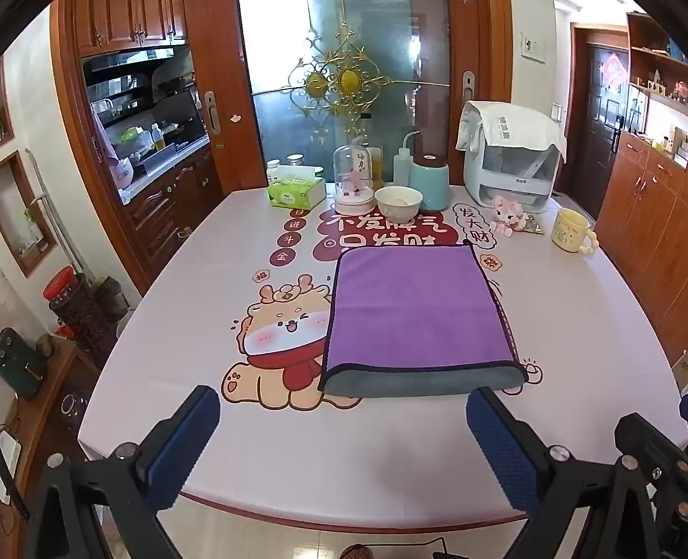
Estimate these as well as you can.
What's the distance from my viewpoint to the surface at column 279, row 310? ~49.7 centimeters
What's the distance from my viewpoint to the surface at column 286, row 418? ~34.5 centimeters
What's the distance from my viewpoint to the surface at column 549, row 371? ~35.7 centimeters
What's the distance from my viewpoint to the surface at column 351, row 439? ~32.1 centimeters
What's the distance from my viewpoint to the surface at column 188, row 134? ~179.8 centimeters
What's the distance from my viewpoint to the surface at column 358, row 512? ~24.9 centimeters
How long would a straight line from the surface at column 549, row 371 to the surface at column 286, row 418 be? ~39.7 centimeters
